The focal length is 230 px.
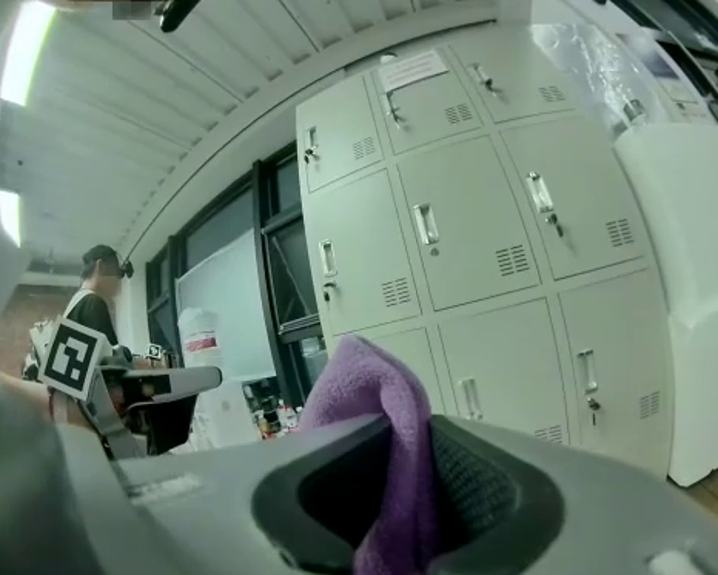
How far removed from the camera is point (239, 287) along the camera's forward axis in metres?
2.04

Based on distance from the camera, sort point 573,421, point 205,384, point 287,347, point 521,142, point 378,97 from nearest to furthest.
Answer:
point 205,384, point 573,421, point 521,142, point 378,97, point 287,347

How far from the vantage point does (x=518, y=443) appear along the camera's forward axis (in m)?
0.06

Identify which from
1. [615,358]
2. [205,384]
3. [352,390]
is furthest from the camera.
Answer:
[615,358]

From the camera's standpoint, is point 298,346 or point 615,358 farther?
point 298,346

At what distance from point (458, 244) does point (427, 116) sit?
1.333ft

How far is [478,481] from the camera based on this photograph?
54mm

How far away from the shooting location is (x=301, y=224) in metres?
1.74

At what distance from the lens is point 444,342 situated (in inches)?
20.31

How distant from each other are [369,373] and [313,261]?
0.62 m

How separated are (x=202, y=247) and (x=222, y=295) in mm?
794

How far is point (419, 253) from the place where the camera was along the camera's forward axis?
1.835 ft

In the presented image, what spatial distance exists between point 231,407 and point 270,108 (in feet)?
6.92

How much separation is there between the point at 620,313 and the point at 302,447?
0.66 metres

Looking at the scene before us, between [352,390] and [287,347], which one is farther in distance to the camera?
[287,347]

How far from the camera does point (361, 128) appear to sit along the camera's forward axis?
0.67 meters

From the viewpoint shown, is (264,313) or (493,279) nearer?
(493,279)

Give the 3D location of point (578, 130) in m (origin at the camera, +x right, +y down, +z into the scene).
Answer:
(0.552, -0.440, 0.380)

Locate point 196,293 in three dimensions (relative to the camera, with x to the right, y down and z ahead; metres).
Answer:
(-1.803, 0.053, 2.435)

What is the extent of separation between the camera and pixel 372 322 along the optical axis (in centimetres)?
60.5

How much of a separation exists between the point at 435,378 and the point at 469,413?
0.12m

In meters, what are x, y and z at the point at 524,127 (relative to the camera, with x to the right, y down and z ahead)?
(0.414, -0.441, 0.450)

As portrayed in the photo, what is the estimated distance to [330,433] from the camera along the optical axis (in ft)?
0.28
